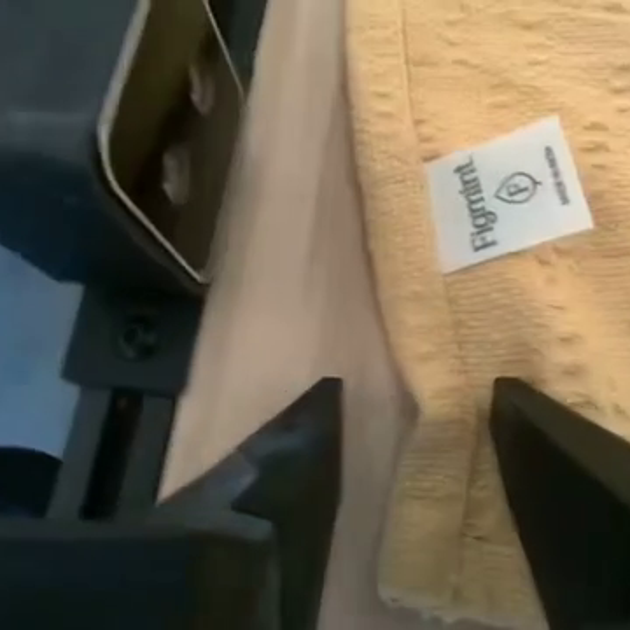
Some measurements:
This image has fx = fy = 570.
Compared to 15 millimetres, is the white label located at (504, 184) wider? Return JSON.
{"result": true}
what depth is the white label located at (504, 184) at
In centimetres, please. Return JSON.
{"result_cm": 12.1}
